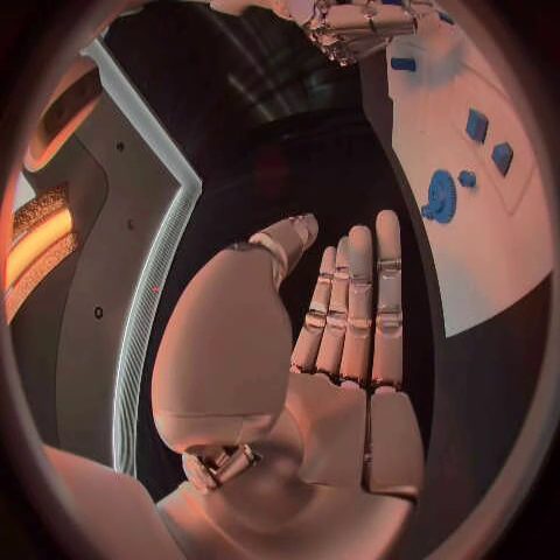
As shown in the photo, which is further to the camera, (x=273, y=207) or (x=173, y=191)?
(x=173, y=191)

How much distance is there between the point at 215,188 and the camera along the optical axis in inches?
50.18

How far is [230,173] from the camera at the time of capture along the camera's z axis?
1.23 meters

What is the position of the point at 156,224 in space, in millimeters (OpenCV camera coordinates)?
(-1168, -415, 1172)

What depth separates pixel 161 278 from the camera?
1173mm

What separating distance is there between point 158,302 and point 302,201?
4.426ft

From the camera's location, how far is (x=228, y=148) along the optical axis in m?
1.20

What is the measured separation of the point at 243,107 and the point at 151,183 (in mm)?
1053

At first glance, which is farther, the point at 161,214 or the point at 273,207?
the point at 161,214

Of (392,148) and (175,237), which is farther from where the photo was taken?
(175,237)

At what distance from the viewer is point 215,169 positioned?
4.584 feet

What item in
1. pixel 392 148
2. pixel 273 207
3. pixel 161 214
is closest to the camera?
pixel 392 148

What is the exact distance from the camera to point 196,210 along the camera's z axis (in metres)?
1.32

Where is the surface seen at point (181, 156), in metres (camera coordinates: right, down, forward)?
(-1.083, -1.063, 1.305)

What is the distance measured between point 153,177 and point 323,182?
1594 millimetres

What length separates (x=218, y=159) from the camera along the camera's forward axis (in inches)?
51.06

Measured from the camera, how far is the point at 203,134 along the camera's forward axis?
112.4 centimetres

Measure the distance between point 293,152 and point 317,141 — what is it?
173 millimetres

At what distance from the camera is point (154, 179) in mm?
1144

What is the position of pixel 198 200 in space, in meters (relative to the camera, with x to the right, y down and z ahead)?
(-0.827, -0.639, 1.375)

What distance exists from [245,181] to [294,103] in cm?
57.3

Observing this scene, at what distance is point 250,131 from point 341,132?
702mm

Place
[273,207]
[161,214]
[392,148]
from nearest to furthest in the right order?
[392,148] → [273,207] → [161,214]
